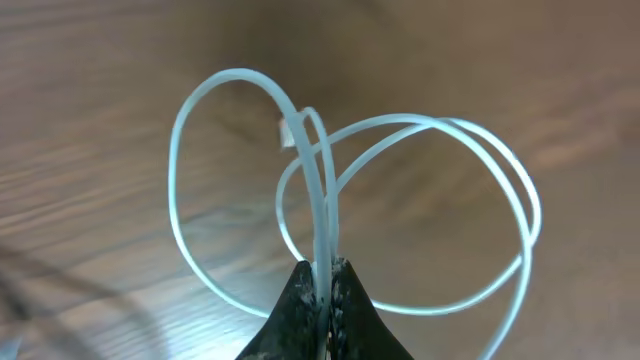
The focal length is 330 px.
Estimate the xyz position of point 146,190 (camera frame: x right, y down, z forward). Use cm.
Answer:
(-11.2, 0.8, 21.2)

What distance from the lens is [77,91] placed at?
0.203 metres

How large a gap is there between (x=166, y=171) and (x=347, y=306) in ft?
0.599

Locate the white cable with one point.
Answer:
[322,200]

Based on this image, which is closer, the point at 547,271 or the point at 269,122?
the point at 269,122

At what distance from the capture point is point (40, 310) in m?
0.203

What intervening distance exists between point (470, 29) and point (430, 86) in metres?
0.057

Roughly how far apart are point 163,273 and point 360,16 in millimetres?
225

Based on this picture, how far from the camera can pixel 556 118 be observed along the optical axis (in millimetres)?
265

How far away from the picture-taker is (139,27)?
0.682 ft

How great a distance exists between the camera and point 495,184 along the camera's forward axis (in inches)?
10.11

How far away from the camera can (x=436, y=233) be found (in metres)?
0.249

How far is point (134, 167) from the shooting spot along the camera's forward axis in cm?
21.0

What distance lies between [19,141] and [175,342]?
0.161m

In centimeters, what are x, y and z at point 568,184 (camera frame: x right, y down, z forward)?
(21.0, 0.5, 26.9)

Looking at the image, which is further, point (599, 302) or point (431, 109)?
point (599, 302)

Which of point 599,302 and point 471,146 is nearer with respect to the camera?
point 471,146

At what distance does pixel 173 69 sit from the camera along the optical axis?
0.212 metres
